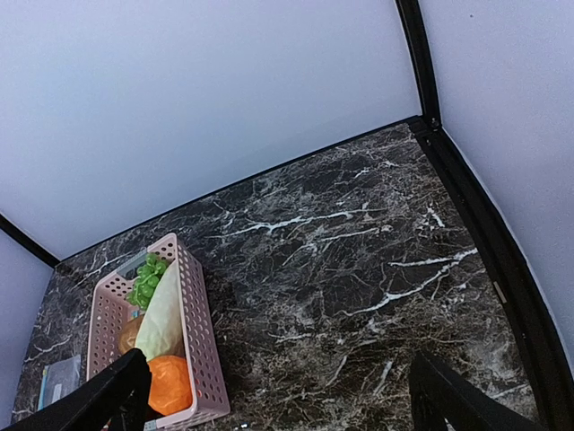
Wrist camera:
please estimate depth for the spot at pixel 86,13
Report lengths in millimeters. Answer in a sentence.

Measured from the camera, the spot at pixel 86,13 is 370 millimeters away.

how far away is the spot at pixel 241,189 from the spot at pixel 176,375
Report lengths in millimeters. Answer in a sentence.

A straight line from the spot at pixel 176,375 to the spot at pixel 241,189 would be 392 millimeters long.

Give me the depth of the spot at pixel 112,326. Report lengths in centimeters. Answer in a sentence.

Relative to the camera, the spot at pixel 112,326 sits at a depth of 47.3 centimeters.

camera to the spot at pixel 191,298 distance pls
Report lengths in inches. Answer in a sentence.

The range from the camera to the spot at pixel 191,298 is 16.3 inches.

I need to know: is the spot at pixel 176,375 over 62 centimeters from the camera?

no

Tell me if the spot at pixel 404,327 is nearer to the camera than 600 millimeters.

yes

